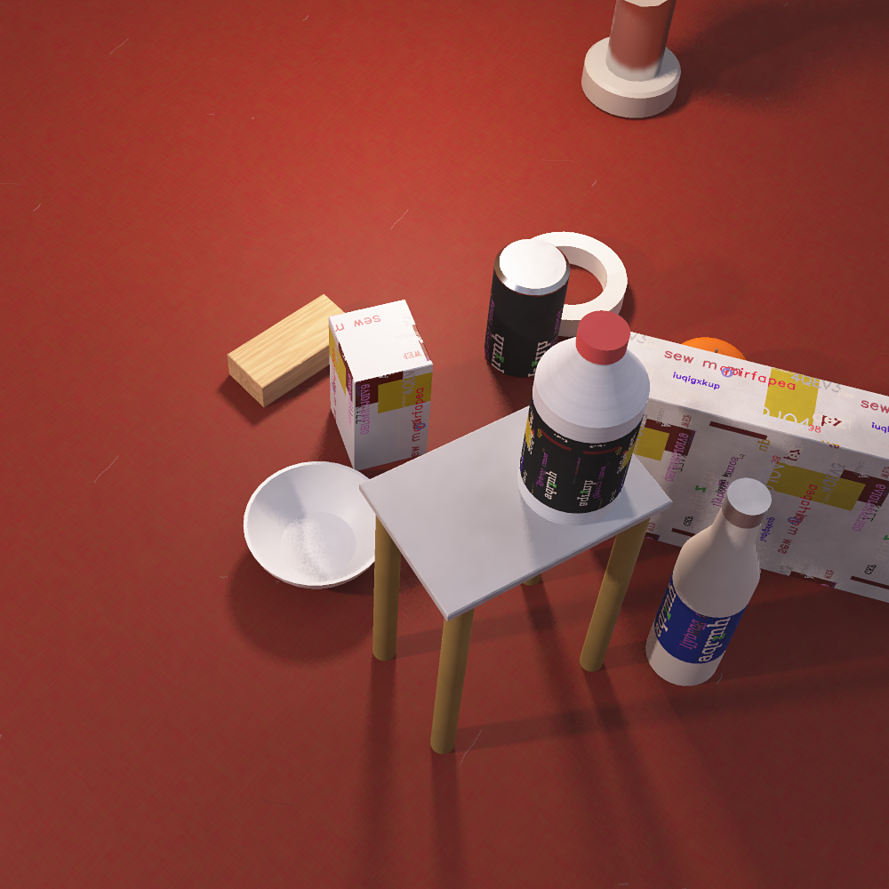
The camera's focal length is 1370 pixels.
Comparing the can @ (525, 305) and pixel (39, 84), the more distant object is pixel (39, 84).
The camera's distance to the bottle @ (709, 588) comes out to 98 cm.
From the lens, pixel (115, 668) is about 107 cm away.
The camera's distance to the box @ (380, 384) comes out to 110 cm.
